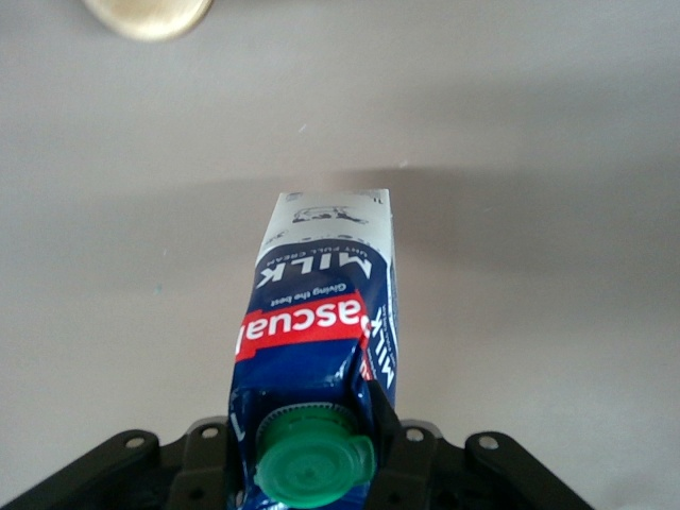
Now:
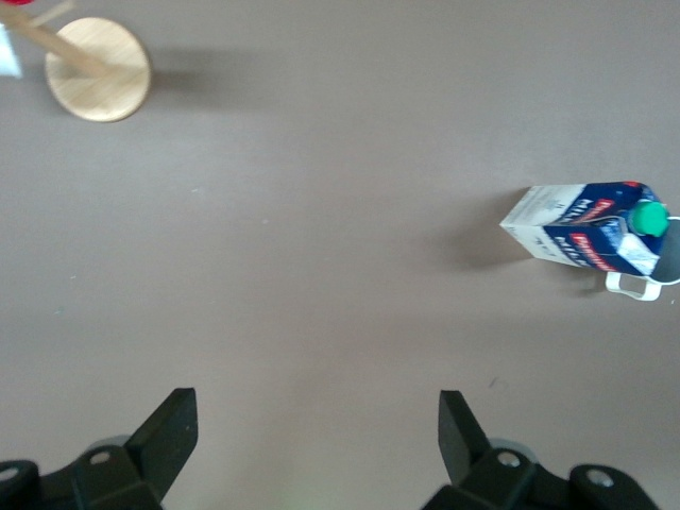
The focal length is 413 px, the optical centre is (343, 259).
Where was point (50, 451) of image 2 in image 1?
[178, 419]
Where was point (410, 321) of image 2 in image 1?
[595, 279]
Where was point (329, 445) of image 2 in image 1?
[477, 412]
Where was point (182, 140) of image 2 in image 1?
[279, 49]
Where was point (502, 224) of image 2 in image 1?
out of view
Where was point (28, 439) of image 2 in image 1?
[154, 409]
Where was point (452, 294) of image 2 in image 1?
[661, 243]
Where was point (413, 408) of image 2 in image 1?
[583, 374]
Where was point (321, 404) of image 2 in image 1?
[470, 373]
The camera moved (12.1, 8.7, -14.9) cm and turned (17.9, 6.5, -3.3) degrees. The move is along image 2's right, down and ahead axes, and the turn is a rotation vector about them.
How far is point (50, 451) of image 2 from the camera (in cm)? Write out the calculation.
Same point in image 1: (178, 419)
Lens distortion: small
With the camera's turn undone = (178, 419) rotated by (-17.9, -6.5, 3.3) degrees = (63, 597)
Disparity in y = 597 - 451 = 146 px
Pixels from centre = 597 - 259 = 338 px
Depth = (focal length · move down - pixels from centre · move ahead) / disparity = (413 · 8.7 - 338 · (-14.9)) / 146 = (3593.1 - (-5036.2)) / 146 = 8629.3 / 146 = 59.1 cm
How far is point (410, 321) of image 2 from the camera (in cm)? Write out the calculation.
Same point in image 1: (595, 279)
Lens distortion: small
With the camera's turn undone = (595, 279) rotated by (-17.9, -6.5, 3.3) degrees = (544, 423)
Disparity in x = 544 - 410 = 134 px
Pixels from centre = 544 - 343 = 201 px
Depth = (focal length · move right - pixels from centre · move ahead) / disparity = (413 · 12.1 - 201 · (-14.9)) / 134 = (4997.3 - (-2994.9)) / 134 = 7992.2 / 134 = 59.6 cm
